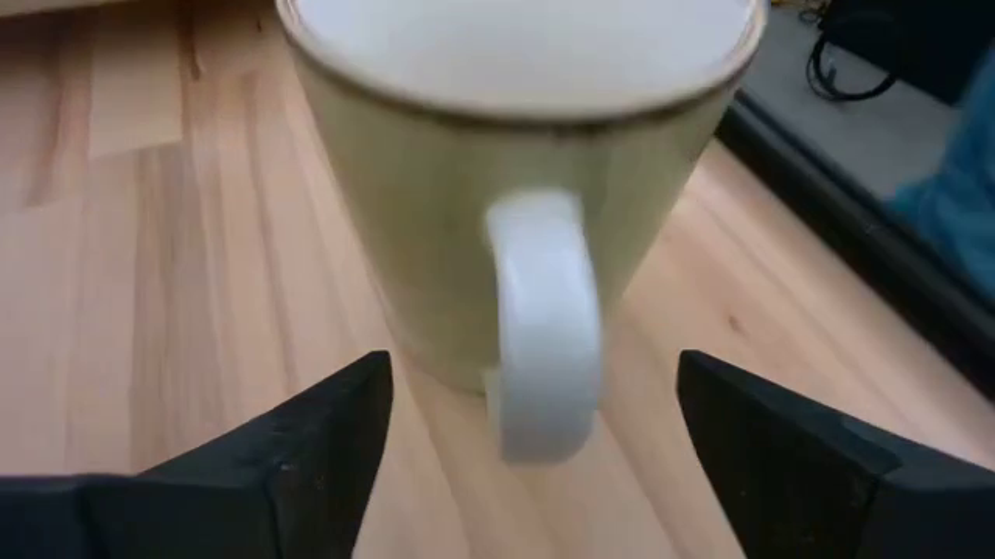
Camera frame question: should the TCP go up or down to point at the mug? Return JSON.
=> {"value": "up"}
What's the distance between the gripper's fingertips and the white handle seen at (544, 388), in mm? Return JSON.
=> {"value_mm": 35}
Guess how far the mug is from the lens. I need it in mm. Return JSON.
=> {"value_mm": 74}
